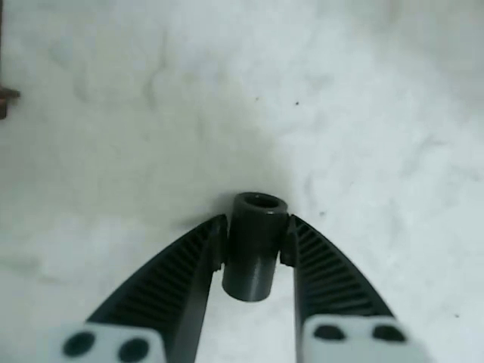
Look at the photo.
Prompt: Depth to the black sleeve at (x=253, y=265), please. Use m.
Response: Roughly 0.116 m.

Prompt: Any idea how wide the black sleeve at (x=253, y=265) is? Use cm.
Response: About 1.8 cm across.

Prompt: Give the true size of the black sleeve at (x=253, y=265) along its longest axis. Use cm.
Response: That's around 3.8 cm.

